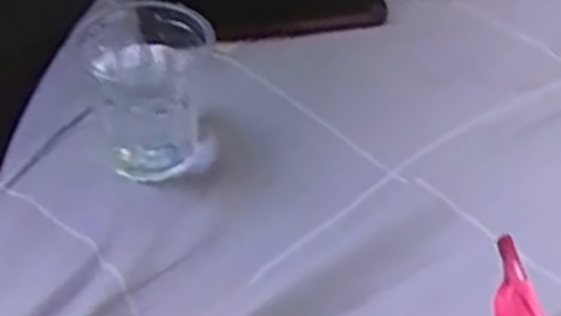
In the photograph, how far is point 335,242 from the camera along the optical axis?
17.02 inches

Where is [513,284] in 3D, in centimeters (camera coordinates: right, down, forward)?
(6.5, 3.5, 24.2)

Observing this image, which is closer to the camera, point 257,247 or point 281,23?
point 257,247

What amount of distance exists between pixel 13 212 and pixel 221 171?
0.363 ft

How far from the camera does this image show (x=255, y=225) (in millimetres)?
435

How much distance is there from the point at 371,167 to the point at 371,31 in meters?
0.13

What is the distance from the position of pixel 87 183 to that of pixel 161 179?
0.04m

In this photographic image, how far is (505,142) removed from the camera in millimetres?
505

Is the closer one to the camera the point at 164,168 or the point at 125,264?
the point at 125,264

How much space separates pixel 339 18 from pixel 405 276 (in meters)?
0.21

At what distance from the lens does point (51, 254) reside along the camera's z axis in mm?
417

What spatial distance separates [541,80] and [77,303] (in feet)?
1.06

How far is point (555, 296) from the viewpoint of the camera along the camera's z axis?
418 millimetres

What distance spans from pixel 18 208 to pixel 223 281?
0.12 metres

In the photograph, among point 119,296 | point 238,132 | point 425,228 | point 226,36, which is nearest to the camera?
point 119,296

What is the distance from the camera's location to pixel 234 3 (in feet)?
1.82

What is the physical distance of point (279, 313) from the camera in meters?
0.39

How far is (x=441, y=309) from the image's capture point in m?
0.43

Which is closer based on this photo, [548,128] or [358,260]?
[358,260]

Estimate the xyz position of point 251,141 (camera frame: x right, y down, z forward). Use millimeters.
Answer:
(-16, -9, 485)

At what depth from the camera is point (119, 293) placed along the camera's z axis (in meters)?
0.40

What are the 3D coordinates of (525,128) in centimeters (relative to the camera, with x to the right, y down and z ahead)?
(14.4, -1.7, 51.8)

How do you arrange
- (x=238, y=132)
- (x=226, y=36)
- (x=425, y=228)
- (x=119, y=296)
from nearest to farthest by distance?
(x=119, y=296)
(x=425, y=228)
(x=238, y=132)
(x=226, y=36)
